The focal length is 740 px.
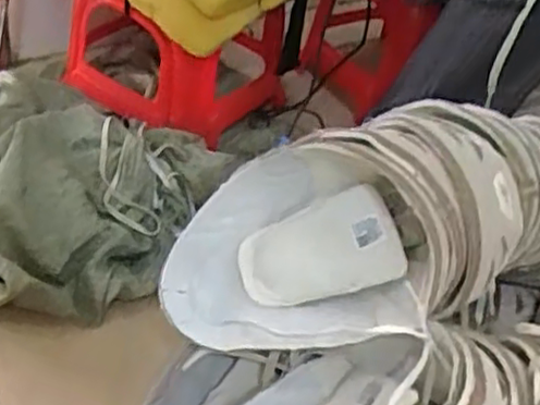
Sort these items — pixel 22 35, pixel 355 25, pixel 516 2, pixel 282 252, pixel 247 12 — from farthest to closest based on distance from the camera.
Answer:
pixel 355 25 > pixel 22 35 > pixel 247 12 > pixel 516 2 > pixel 282 252

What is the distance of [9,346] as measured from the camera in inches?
32.93

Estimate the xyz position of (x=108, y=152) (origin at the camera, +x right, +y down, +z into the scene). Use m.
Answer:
(-0.220, -0.067, 0.990)

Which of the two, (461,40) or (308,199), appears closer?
(308,199)

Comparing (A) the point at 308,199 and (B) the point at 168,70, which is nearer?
(A) the point at 308,199

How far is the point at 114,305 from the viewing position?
2.953ft

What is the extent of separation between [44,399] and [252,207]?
358 millimetres

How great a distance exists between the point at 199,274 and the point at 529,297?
351 mm

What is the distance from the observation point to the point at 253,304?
64.1cm

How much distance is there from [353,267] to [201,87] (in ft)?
1.634

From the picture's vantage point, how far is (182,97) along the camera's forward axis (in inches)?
41.90

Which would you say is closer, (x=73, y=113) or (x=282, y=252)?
(x=282, y=252)

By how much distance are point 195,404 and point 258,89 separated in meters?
0.682

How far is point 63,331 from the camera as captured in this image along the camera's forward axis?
2.850 feet

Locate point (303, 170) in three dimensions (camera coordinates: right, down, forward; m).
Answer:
(0.028, -0.028, 0.637)

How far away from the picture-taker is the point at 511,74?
2.711 ft

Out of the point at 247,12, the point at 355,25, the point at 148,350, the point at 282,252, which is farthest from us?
the point at 355,25

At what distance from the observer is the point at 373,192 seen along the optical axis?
64.6 cm

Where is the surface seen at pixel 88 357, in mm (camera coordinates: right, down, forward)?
(-213, 183, 859)

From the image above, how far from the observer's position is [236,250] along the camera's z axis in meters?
0.644

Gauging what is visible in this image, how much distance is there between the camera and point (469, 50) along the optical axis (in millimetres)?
884

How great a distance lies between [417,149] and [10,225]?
0.492 m

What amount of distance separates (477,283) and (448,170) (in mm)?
97
